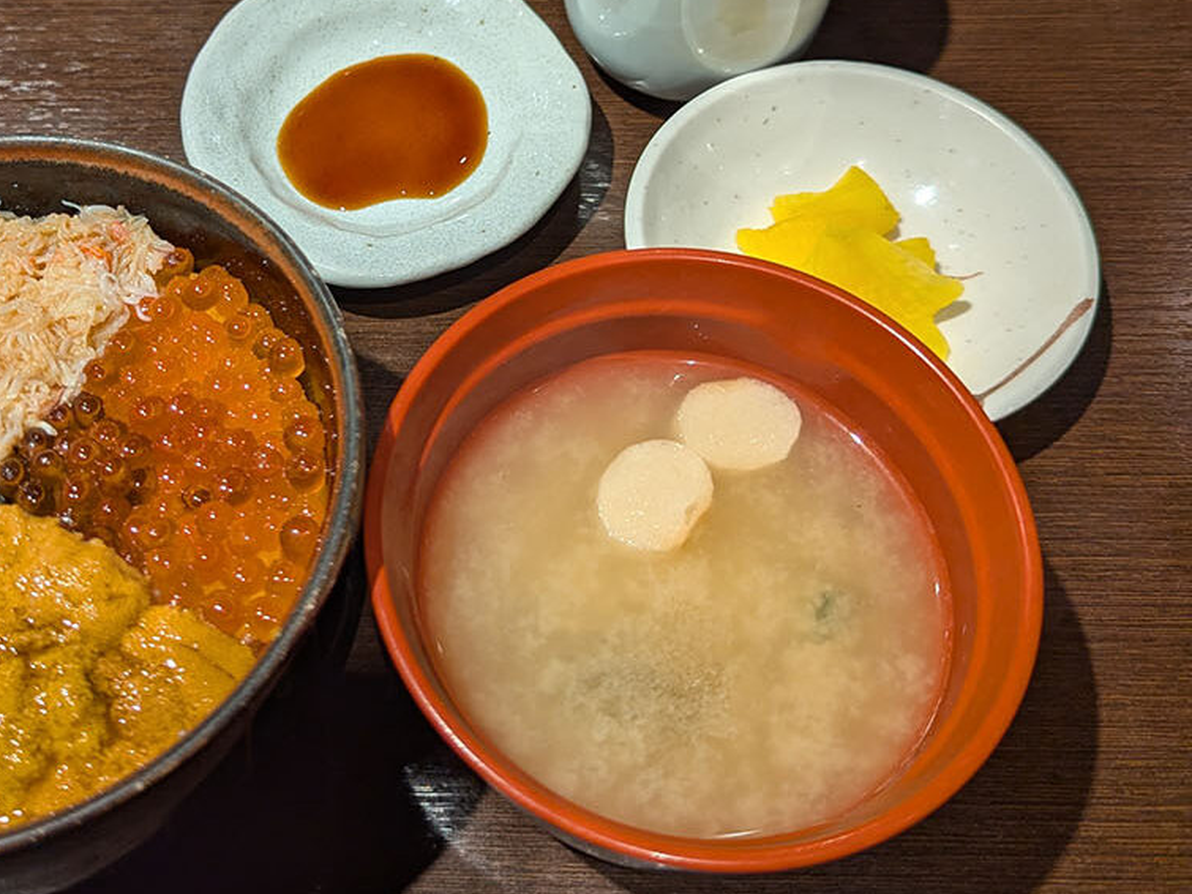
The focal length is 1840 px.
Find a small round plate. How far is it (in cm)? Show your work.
Position in the image: (922, 179)
Opposite edges: (679, 111), (1098, 288)
Size in the image = √((1098 − 679)² + (288 − 111)²) = 455 px
Real size ≈ 9.3 cm
Depth = focal length × real size / size in the image = 1840 × 9.3 / 455 = 37.6 cm
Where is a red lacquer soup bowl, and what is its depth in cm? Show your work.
Position in the image: (810, 365)
Opposite edges: (423, 360), (1034, 653)
Size in the image = √((1034 − 423)² + (653 − 360)²) = 678 px
Real size ≈ 11.7 cm
Depth = focal length × real size / size in the image = 1840 × 11.7 / 678 = 31.8 cm
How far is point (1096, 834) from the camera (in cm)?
31.3
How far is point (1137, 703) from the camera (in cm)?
32.4
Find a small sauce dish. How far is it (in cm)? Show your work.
Position in the image: (363, 32)
Opposite edges: (194, 67), (586, 141)
Size in the image = √((586 − 194)² + (141 − 67)²) = 399 px
Real size ≈ 8.7 cm
Depth = focal length × real size / size in the image = 1840 × 8.7 / 399 = 40.1 cm
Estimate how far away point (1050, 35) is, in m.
0.408
